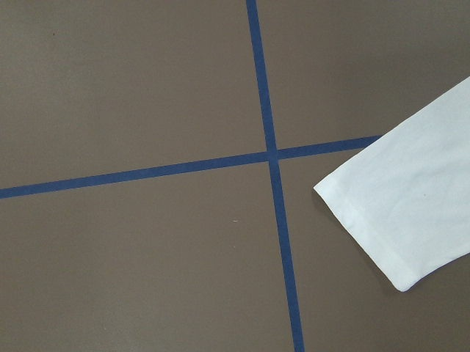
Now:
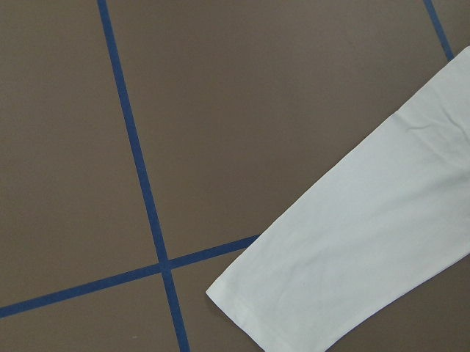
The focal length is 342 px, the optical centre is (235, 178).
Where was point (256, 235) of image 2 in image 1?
[377, 136]
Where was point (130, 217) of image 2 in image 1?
[241, 99]
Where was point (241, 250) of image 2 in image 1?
[358, 149]
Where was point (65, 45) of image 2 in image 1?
out of view
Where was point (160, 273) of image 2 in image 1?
[267, 162]
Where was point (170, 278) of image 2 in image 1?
[277, 168]
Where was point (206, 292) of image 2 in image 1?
[314, 187]
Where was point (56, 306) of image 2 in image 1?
[162, 179]
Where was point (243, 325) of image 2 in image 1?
[349, 228]
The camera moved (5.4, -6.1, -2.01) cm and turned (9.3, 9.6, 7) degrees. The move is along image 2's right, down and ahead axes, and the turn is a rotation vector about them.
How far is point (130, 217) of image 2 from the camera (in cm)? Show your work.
Match in image 1: (241, 99)
Lens distortion: small
With the camera's turn undone = (241, 99) rotated by (-9.3, -9.6, -7) degrees = (178, 159)
Parallax in y = 159 - 217 = -58 px
Pixels from centre = 159 - 178 = -19 px
Depth = (focal length × move down - pixels from centre × move ahead) / parallax = (342 × (-6.1) - (-19) × (-2.01)) / (-58) = (-2086.2 - 38.19) / (-58) = -2124.39 / (-58) = 36.6 cm
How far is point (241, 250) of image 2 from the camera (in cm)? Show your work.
Match in image 1: (358, 149)
Lens distortion: small
With the camera's turn undone = (358, 149) rotated by (-9.3, -9.6, -7) degrees = (295, 194)
Parallax in y = 194 - 250 = -56 px
Pixels from centre = 194 - 178 = 16 px
Depth = (focal length × move down - pixels from centre × move ahead) / parallax = (342 × (-6.1) - 16 × (-2.01)) / (-56) = (-2086.2 - (-32.16)) / (-56) = -2054.04 / (-56) = 36.7 cm
